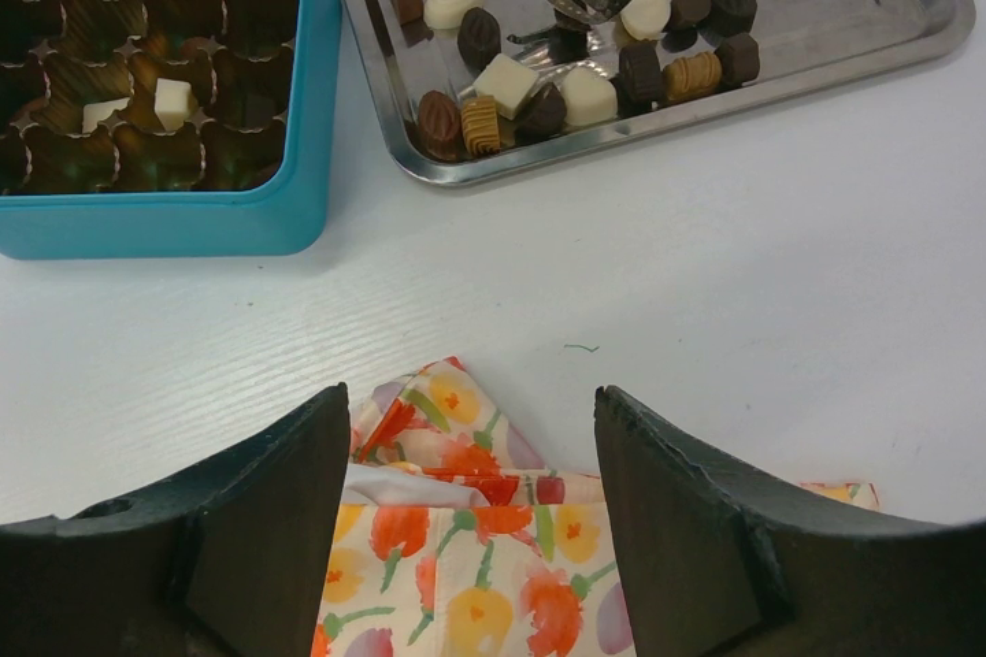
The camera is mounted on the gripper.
### Because of the teal box at (267, 219), which side of the frame is the safe lane, left or right?
Right

### Would the steel tray at (831, 41) get closer to the centre if the camera's view shifted left?
No

